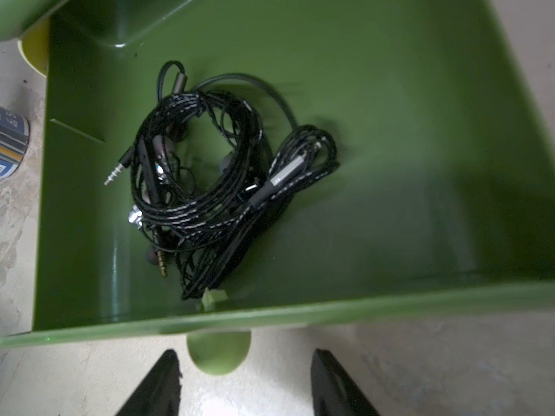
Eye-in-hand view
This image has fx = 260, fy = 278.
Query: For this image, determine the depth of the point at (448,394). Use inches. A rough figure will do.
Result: 4 inches
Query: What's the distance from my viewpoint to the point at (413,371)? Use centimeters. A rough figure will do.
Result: 11 centimeters
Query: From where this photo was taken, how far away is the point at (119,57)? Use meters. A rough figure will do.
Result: 0.19 meters
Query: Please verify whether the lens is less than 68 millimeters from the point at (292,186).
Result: nope
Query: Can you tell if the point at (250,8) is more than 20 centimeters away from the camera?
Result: nope
